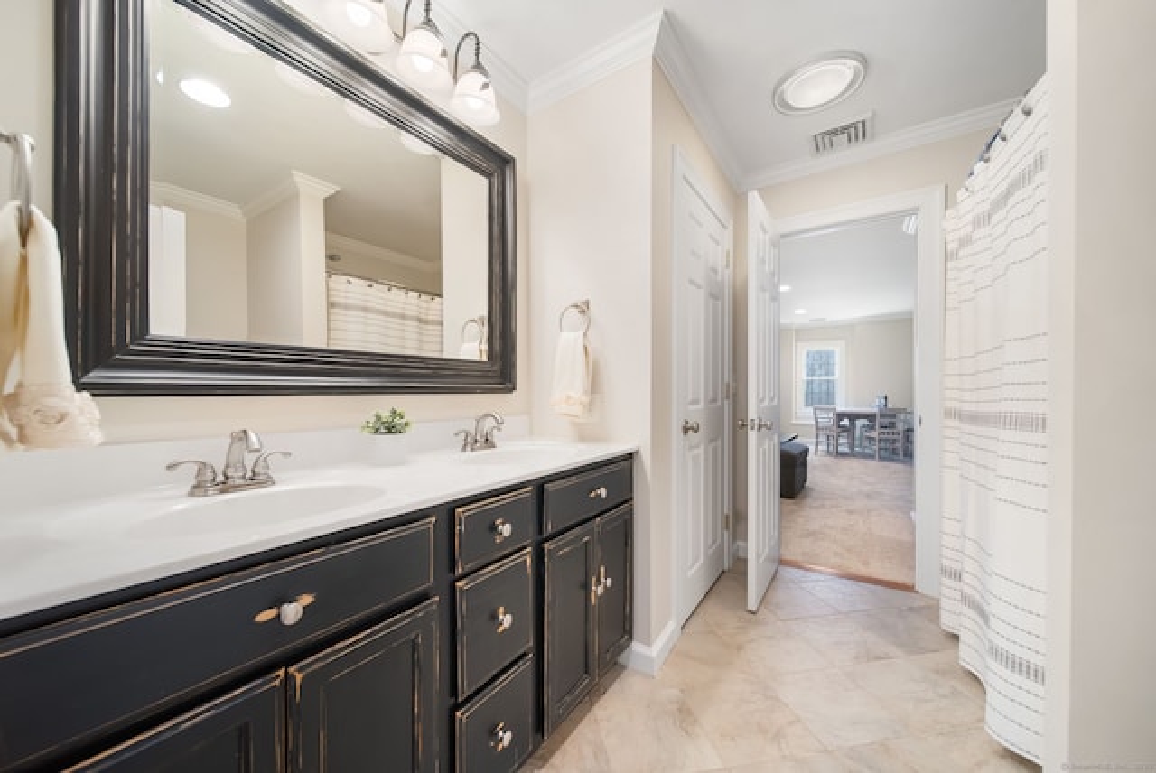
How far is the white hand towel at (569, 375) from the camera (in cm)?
163.2
